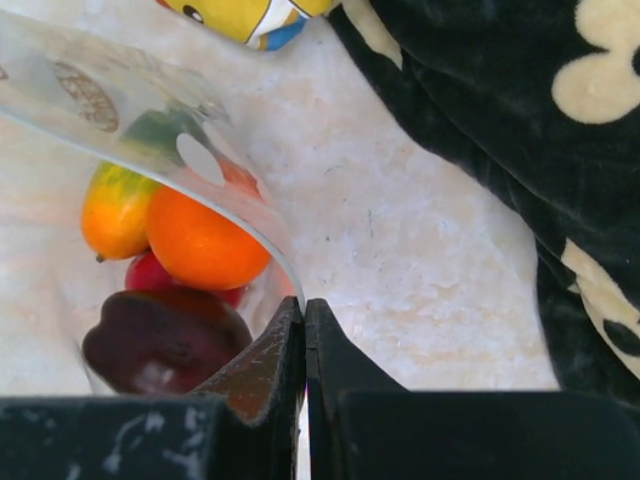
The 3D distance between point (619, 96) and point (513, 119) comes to 69 millimeters.
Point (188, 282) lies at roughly 265 millimeters from the camera.
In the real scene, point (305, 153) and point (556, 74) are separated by 192 millimeters, point to point.
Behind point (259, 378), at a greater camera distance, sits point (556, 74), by 200 millimeters.
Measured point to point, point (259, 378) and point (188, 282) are 192 millimeters apart.
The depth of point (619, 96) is 265 millimeters.
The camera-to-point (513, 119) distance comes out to 322 millimeters.
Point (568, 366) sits 413 millimeters from the camera.
